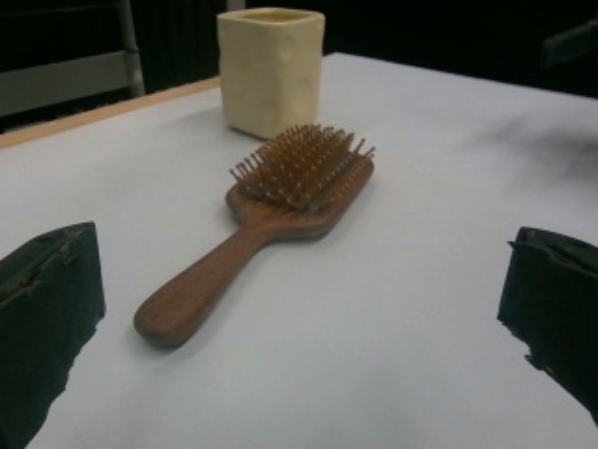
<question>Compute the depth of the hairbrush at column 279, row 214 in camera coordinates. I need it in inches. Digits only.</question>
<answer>10.4</answer>
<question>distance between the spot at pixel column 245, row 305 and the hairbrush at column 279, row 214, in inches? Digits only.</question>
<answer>2.7</answer>
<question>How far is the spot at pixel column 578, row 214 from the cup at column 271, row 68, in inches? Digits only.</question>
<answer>10.6</answer>
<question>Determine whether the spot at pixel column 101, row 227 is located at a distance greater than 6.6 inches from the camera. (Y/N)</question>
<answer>Y</answer>
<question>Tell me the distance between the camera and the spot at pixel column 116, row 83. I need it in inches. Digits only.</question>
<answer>69.9</answer>
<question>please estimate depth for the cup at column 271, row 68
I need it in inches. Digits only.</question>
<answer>14.1</answer>
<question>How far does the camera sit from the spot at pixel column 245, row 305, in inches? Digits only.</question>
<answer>8.7</answer>
